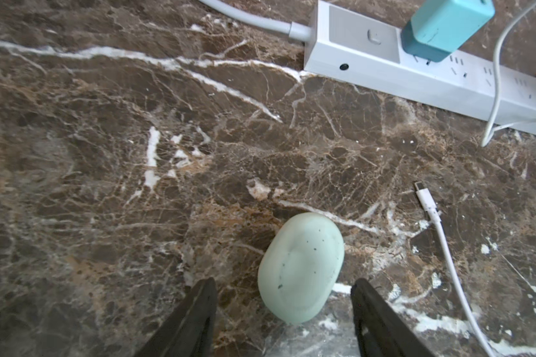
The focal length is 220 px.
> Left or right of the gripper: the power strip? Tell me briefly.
The answer is right.
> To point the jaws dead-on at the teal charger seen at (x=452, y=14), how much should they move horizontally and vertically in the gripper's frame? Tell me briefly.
The gripper should go 121 millimeters right and 111 millimeters up.
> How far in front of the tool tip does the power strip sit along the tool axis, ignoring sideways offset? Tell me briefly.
Still 130 millimeters.
